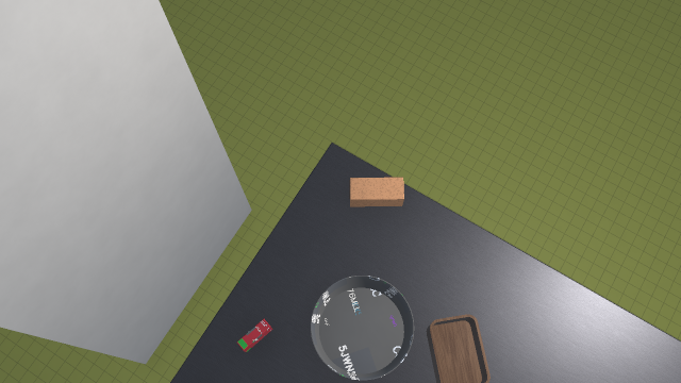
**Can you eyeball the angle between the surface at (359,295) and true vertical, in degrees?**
90

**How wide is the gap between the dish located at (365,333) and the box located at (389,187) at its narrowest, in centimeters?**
12

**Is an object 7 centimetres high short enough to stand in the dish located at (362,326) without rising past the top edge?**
No

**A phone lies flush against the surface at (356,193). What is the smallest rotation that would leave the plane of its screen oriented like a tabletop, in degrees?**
1

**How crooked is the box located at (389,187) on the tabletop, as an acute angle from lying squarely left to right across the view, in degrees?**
0

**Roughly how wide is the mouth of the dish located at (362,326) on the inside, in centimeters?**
14

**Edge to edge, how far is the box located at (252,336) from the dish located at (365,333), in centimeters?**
6

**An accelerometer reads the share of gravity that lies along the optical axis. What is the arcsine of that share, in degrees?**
71

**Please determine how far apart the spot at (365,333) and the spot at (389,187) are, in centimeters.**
22

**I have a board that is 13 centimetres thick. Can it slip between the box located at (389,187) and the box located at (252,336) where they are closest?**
Yes

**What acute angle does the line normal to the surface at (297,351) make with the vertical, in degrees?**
0

